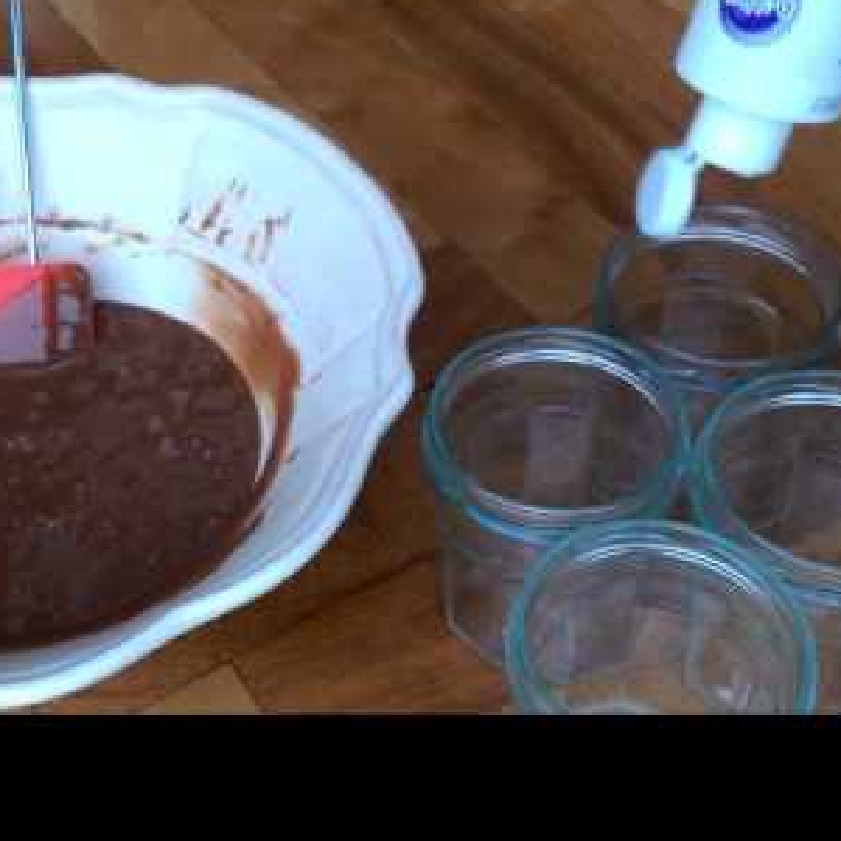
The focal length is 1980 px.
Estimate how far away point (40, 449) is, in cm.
63.2
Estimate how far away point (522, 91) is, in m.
0.77
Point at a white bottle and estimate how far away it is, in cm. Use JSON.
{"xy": [766, 68], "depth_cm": 57.6}
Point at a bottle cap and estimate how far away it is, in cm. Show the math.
Location: (735, 138)
Endpoints: (691, 124), (780, 152)
Span in pixels = √((780 - 691)² + (152 - 124)²) = 93 px
Real span ≈ 2.8 cm
Distance from the camera = focal length · real span / span in pixels = 1980 · 2.8 / 93 = 59.6 cm
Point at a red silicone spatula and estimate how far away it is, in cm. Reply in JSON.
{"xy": [9, 287], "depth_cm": 65.7}
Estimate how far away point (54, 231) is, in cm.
68.3
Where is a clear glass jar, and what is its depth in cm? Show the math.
Location: (539, 461)
Endpoints: (441, 604), (626, 346)
Span in pixels = √((626 - 441)² + (604 - 346)²) = 317 px
Real span ≈ 10.4 cm
Distance from the camera = focal length · real span / span in pixels = 1980 · 10.4 / 317 = 65.0 cm
